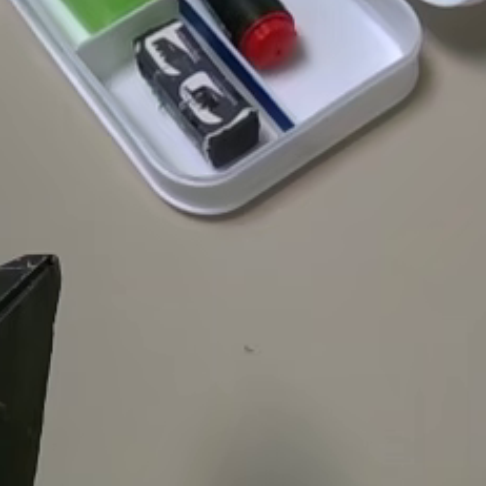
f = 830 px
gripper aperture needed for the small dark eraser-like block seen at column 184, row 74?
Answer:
18 millimetres
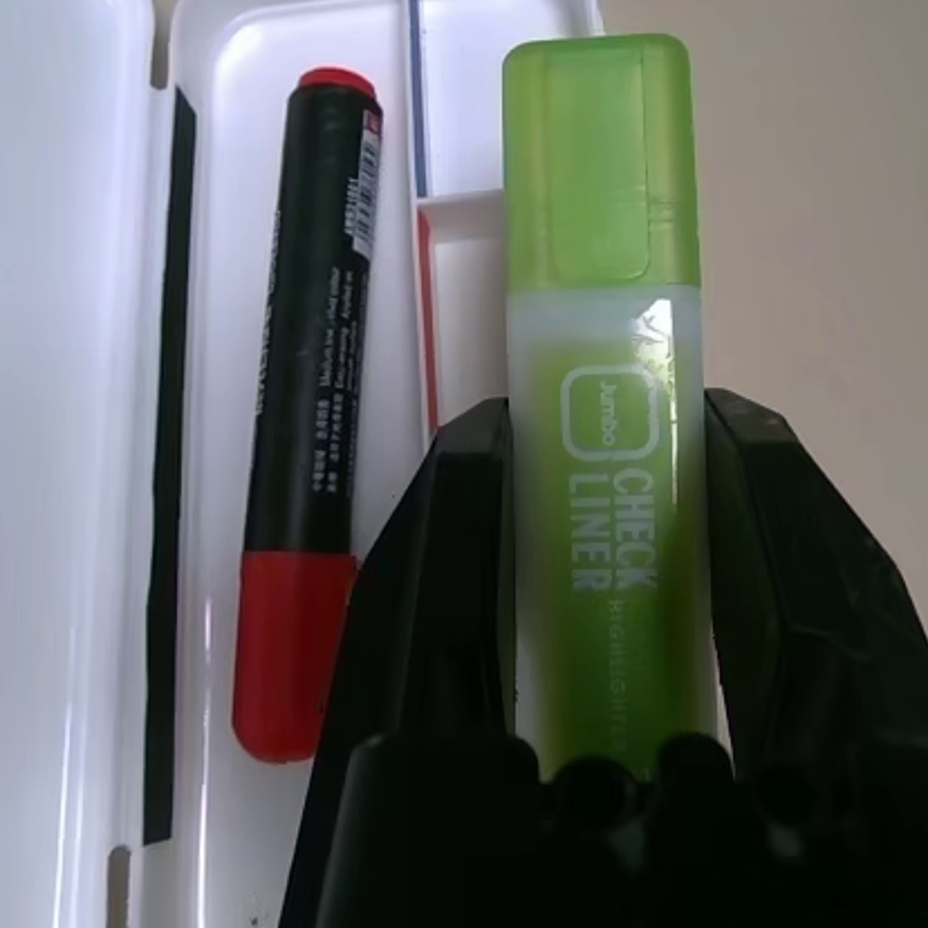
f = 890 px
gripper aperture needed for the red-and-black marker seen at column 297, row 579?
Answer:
17 millimetres
